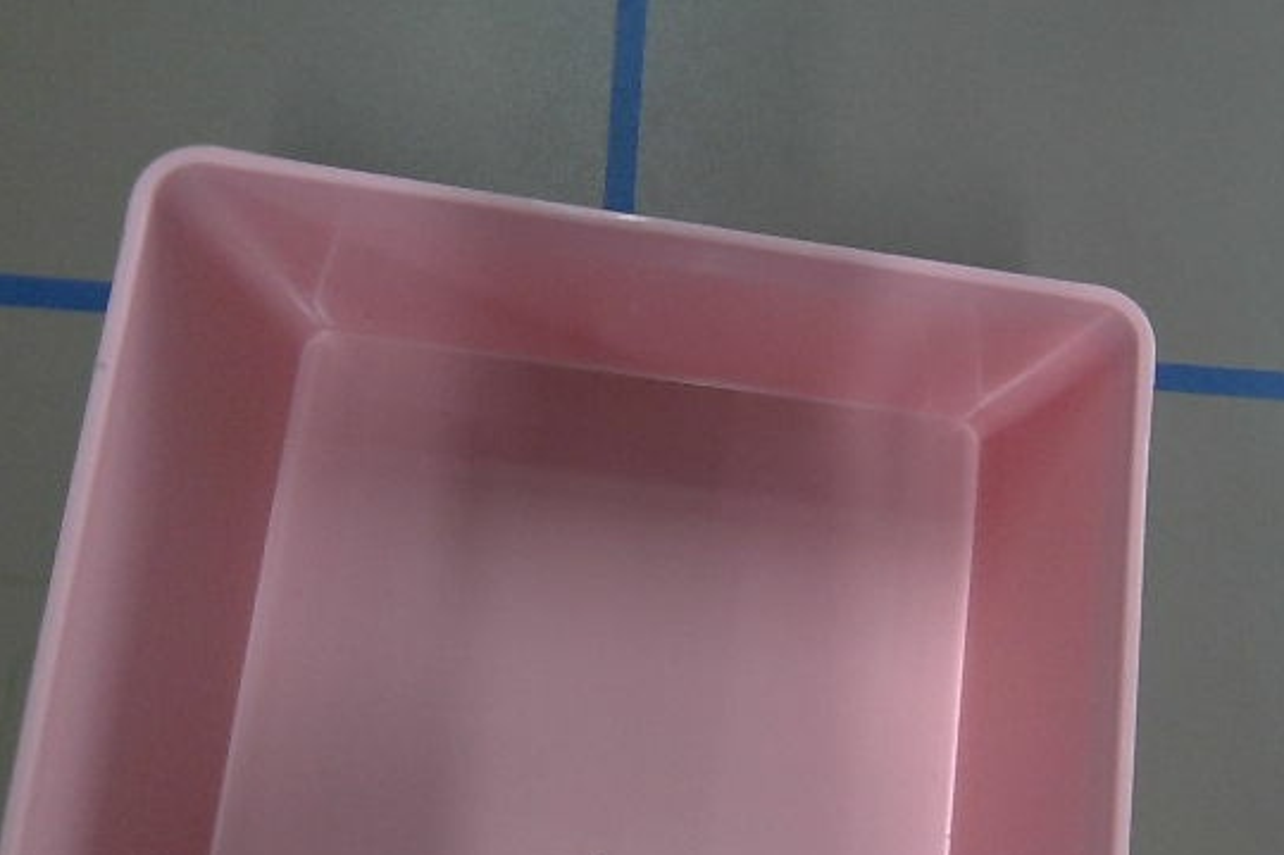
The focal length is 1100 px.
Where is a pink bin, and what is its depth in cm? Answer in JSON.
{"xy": [1056, 575], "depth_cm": 30.7}
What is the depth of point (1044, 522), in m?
0.319
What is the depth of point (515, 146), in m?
0.367
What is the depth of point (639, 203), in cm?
37.0
